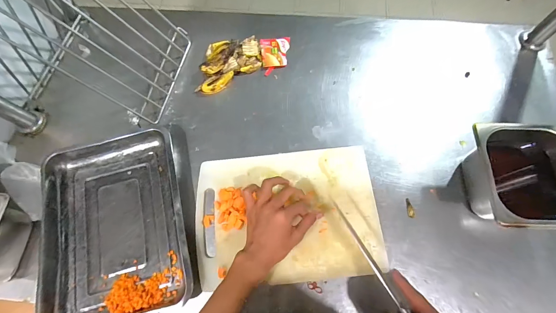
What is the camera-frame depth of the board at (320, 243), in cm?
51.3
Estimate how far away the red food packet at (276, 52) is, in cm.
65.2
